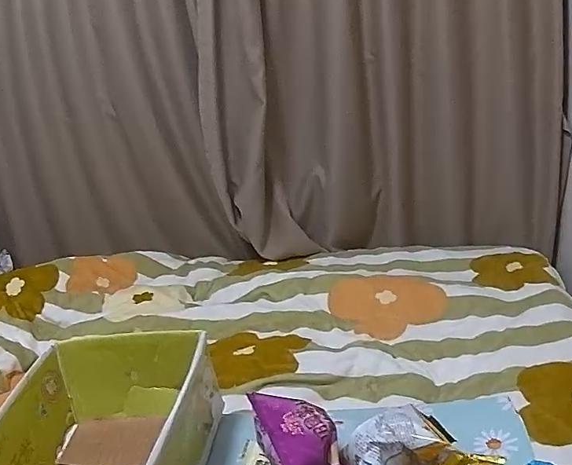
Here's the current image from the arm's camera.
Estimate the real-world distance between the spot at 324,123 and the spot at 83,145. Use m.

~0.82 m

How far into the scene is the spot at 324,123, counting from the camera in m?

~1.44 m

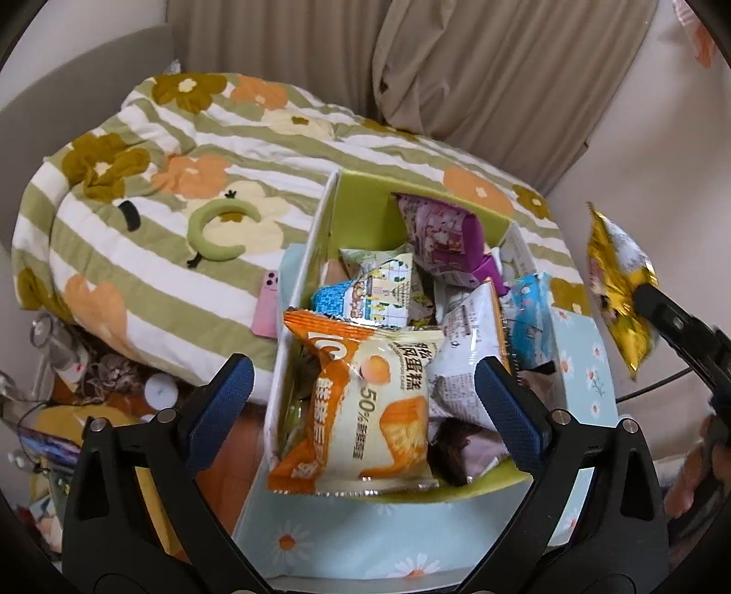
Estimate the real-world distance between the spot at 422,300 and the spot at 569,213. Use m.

~1.27 m

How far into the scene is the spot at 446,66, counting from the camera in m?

~0.88 m

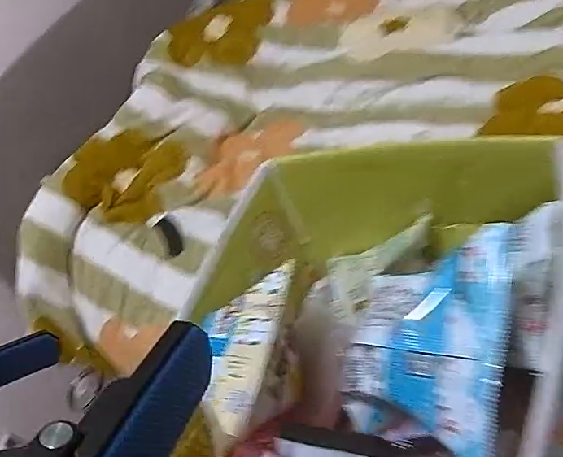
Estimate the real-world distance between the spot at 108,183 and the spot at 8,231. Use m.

~0.35 m

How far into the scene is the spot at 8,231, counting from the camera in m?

~1.09 m

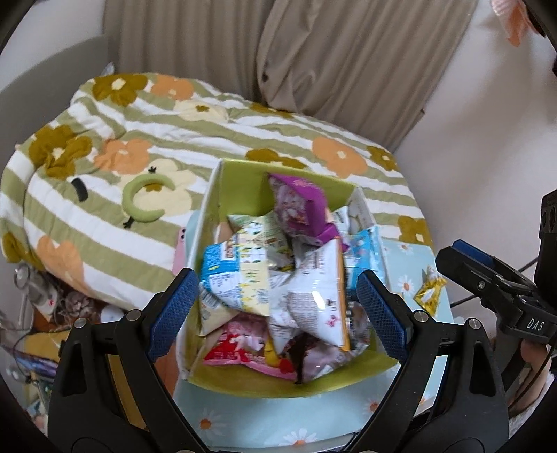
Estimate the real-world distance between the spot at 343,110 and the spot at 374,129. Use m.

~0.26 m

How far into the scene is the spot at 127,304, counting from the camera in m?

~0.42 m

